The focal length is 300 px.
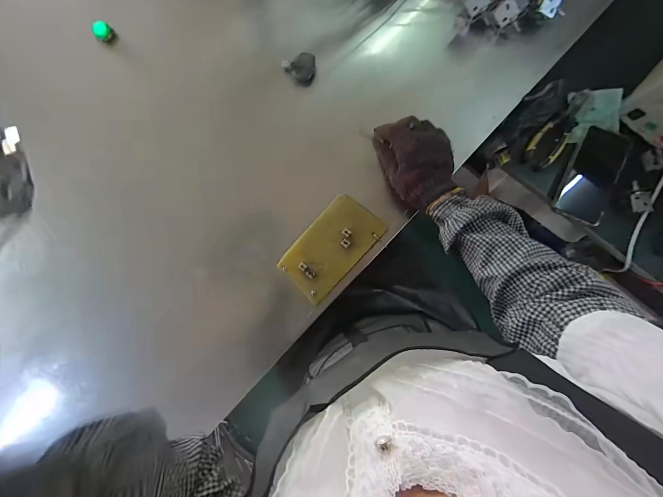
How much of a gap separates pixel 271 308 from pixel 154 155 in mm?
492

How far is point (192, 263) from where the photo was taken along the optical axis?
0.782m

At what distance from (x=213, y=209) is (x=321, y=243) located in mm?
456

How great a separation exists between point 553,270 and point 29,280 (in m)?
0.769

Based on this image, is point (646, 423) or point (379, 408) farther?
point (379, 408)

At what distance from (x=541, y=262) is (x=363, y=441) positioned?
0.284m

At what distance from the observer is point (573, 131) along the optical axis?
20.68 inches

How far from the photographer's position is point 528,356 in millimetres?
225

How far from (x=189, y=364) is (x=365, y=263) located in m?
0.525

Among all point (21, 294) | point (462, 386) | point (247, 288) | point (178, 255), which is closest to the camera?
point (462, 386)

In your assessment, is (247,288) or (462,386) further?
(247,288)

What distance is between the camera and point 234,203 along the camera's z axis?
33.36 inches

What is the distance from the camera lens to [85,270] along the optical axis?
590mm

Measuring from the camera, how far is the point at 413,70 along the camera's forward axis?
638 millimetres

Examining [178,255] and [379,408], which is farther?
[178,255]

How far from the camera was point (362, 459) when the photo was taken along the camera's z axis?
21.2 centimetres

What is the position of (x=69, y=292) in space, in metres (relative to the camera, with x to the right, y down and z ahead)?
(-0.488, 0.082, 0.560)

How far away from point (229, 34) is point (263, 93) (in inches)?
5.50

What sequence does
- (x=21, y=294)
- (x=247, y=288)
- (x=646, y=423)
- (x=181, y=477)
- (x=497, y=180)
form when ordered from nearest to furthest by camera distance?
(x=646, y=423), (x=181, y=477), (x=21, y=294), (x=497, y=180), (x=247, y=288)

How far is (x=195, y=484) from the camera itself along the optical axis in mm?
274

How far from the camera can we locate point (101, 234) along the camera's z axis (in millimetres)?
627

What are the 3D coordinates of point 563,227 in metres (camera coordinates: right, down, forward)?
(0.468, -0.043, 0.606)

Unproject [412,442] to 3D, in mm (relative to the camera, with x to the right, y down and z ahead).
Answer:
(56, 134, 208)
